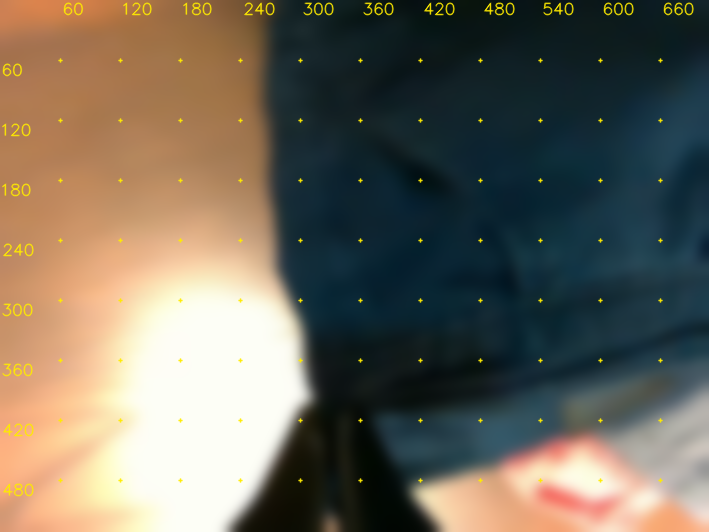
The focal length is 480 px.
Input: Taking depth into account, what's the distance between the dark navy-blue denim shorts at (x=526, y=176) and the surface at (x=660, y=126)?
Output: 0.069 metres.
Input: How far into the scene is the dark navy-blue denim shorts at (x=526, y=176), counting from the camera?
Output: 0.238 metres.
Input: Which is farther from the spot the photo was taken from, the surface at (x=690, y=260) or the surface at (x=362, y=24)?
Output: The surface at (x=690, y=260).
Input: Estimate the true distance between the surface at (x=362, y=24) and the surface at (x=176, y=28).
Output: 0.081 metres.
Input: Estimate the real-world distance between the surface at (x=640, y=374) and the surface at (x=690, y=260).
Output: 0.064 metres.
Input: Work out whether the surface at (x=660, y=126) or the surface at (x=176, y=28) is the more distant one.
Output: The surface at (x=660, y=126).
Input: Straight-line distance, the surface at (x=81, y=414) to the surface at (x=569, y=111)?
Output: 0.287 metres.
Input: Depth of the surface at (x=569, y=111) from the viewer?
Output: 0.232 metres.
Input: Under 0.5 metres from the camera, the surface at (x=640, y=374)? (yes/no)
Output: Yes.
